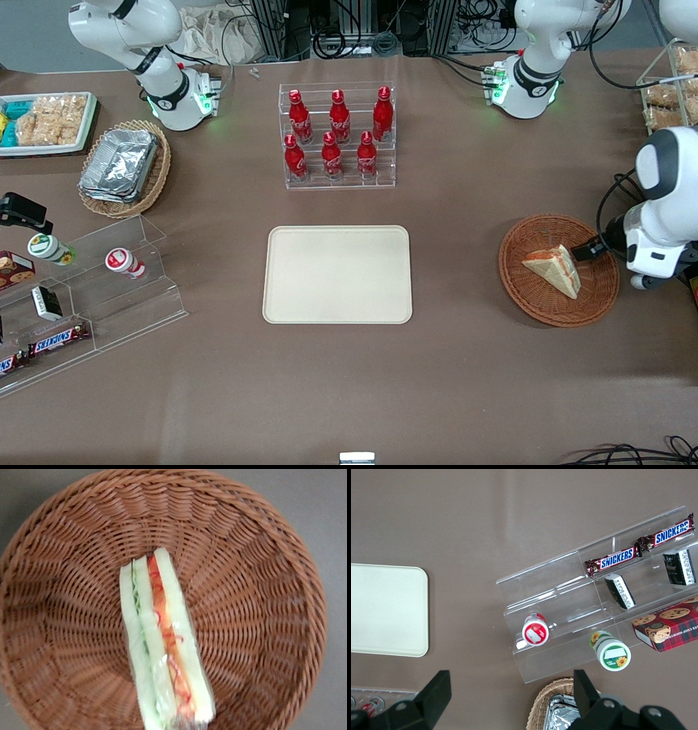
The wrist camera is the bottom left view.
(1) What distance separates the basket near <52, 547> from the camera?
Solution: 0.270 m
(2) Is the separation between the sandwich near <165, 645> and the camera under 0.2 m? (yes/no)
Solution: no
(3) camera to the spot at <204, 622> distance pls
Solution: 0.313 m
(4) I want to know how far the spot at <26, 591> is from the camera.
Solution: 0.272 m
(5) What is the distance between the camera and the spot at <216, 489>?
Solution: 0.249 m
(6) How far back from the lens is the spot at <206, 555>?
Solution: 0.301 m
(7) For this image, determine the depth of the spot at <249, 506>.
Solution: 0.252 m
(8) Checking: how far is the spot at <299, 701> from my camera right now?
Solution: 0.286 m
